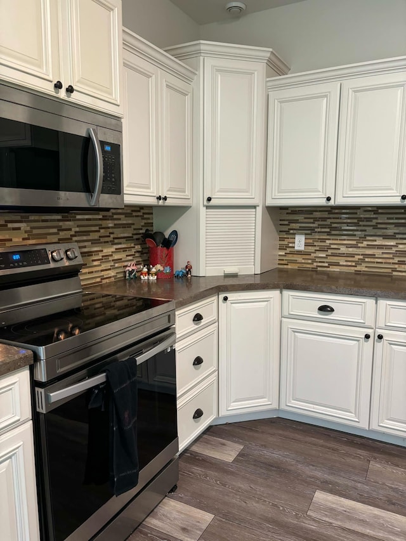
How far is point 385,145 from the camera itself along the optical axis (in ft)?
7.97

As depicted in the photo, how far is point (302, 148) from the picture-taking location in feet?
8.71

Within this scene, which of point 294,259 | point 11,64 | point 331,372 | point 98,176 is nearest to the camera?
point 11,64

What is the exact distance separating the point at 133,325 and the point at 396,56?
2439 mm

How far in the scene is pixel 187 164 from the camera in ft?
8.45

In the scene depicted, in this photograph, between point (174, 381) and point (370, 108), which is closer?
point (174, 381)

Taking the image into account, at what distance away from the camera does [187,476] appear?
2.07 meters

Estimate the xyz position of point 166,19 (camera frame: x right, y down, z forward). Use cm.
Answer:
(-25, -172, 282)

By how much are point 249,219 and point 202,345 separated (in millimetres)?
964

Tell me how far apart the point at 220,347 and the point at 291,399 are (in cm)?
58

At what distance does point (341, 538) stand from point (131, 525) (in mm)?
861

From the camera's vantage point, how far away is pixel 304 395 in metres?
2.51

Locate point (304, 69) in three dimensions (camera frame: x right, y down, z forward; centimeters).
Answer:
(72, -143, 293)

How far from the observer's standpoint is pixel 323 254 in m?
2.96

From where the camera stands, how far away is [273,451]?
2283mm

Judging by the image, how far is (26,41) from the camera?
141 centimetres

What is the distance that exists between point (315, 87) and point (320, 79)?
0.05 meters

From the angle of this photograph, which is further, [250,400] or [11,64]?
[250,400]

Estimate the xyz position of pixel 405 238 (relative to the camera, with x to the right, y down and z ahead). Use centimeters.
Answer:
(133, -21, 270)

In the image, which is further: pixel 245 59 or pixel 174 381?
pixel 245 59

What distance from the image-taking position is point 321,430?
2500 mm

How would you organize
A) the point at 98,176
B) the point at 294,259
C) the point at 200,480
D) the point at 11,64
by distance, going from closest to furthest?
the point at 11,64, the point at 98,176, the point at 200,480, the point at 294,259

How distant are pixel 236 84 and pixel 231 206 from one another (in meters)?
0.76
